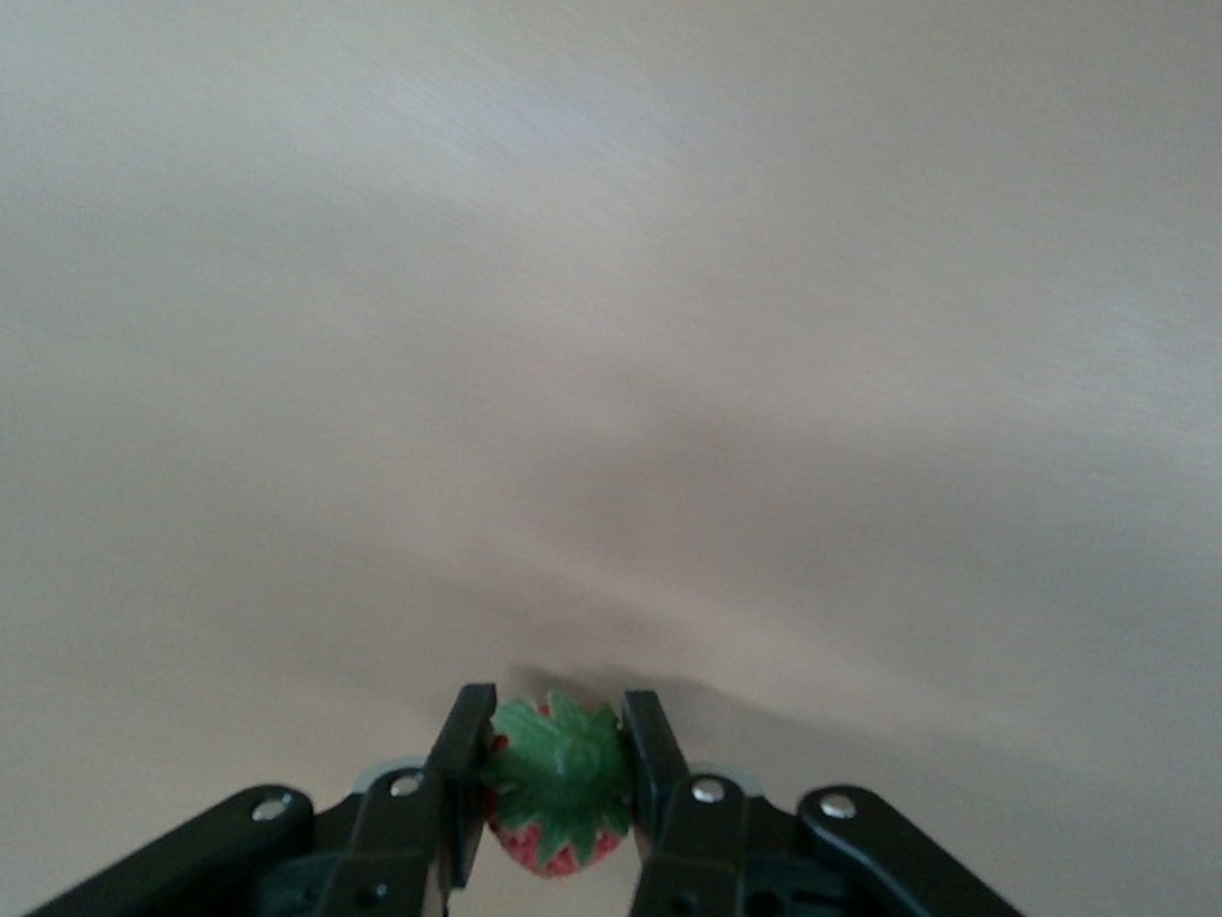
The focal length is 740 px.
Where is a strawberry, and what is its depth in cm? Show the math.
Location: (558, 772)
Opposite edges: (548, 695), (566, 873)
Span in the image = √((566 − 548)² + (873 − 695)²) = 179 px
Real span ≈ 3.1 cm
Depth = focal length × real span ÷ span in the image = 740 × 3.1 ÷ 179 = 12.8 cm
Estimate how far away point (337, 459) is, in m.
0.173
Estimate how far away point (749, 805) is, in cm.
12.1
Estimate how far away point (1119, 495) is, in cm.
14.8
